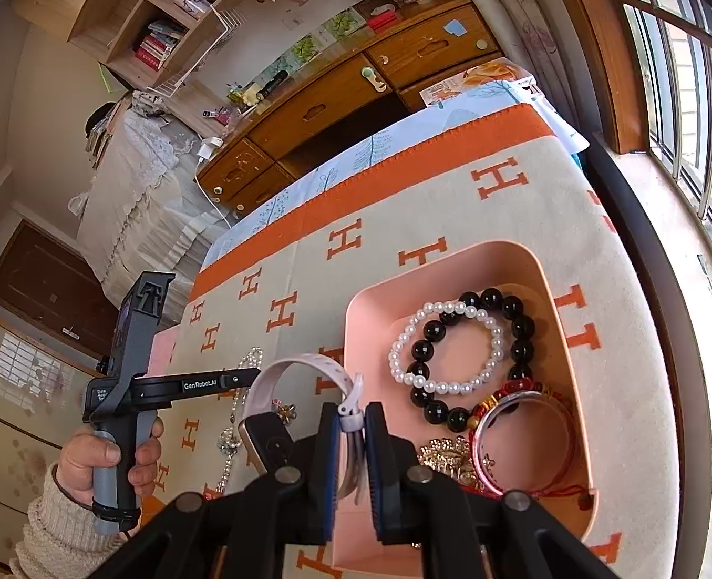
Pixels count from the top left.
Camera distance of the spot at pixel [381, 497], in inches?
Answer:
It's roughly 2.6 in from the lens.
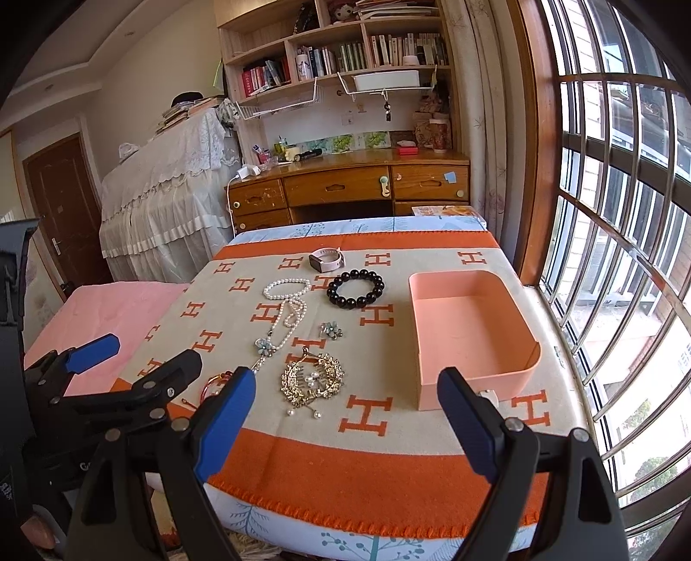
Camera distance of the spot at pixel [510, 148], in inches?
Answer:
It's roughly 29.4 in from the lens.
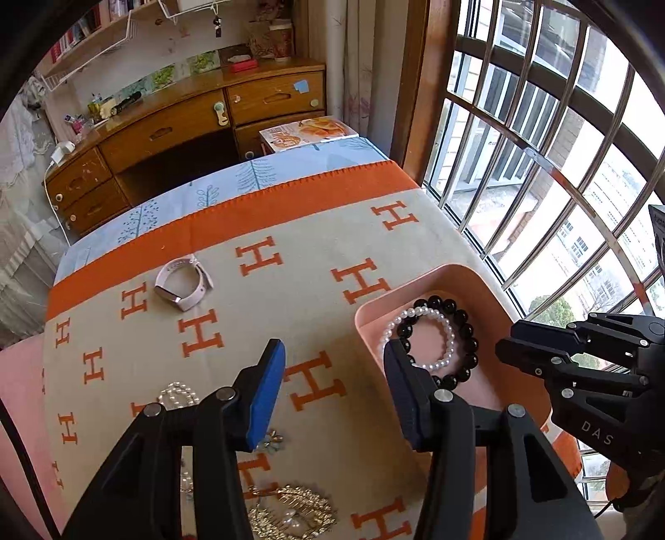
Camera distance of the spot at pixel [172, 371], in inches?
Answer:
It's roughly 8.2 in from the lens.
